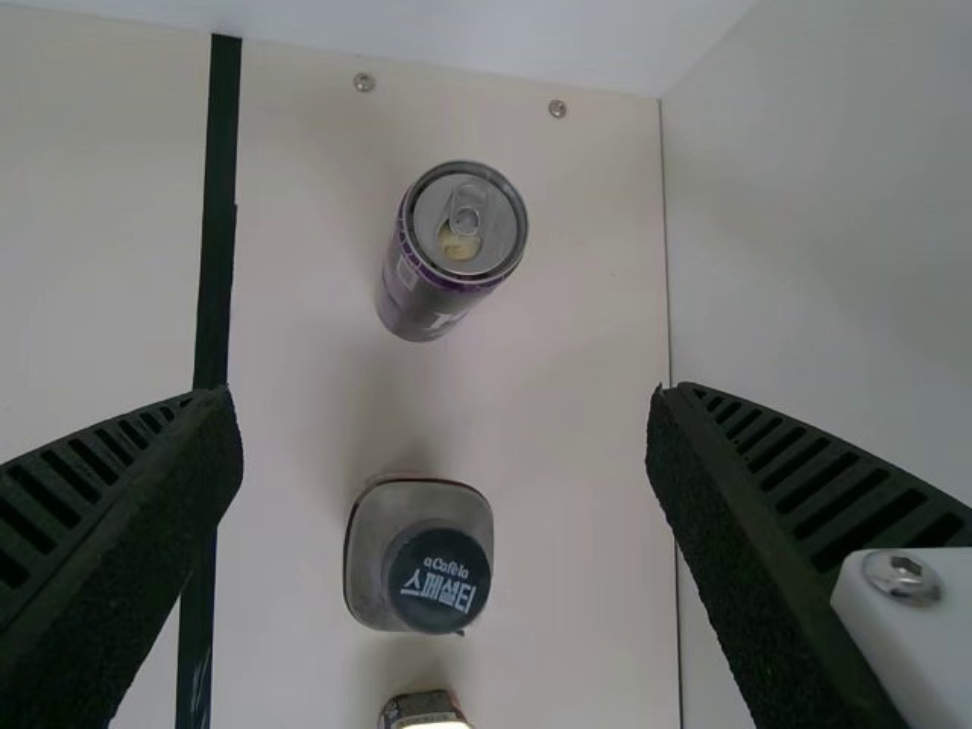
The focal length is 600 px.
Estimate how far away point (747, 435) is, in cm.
9.3
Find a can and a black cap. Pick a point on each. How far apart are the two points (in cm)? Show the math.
Can: pixel (457, 243), depth ≈ 25.2 cm
Black cap: pixel (441, 577), depth ≈ 21.9 cm
Difference in the image plane ≈ 12.9 cm
Depth difference = 25.2 - 21.9 = 3.3 cm
Distance = sqrt(difference in the image plane^2 + depth difference^2) = sqrt(12.9^2 + 3.3^2) = 13.3 cm
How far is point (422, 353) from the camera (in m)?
0.394
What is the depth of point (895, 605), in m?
0.058
